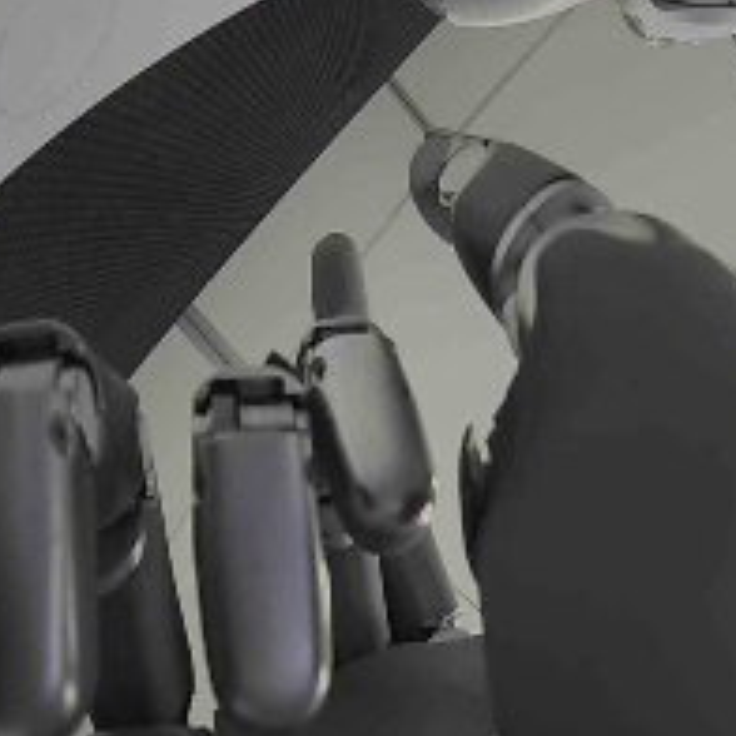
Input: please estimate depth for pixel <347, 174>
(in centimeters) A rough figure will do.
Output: Pixel <347, 174> has a depth from the camera of 121 centimeters.
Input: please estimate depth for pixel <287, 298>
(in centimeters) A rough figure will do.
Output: Pixel <287, 298> has a depth from the camera of 129 centimeters.
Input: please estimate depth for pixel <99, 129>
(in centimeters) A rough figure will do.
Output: Pixel <99, 129> has a depth from the camera of 30 centimeters.
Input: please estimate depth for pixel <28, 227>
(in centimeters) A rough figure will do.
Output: Pixel <28, 227> has a depth from the camera of 30 centimeters.
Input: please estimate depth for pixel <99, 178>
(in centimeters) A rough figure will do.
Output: Pixel <99, 178> has a depth from the camera of 35 centimeters.
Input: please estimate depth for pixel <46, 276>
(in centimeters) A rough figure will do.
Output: Pixel <46, 276> has a depth from the camera of 37 centimeters.
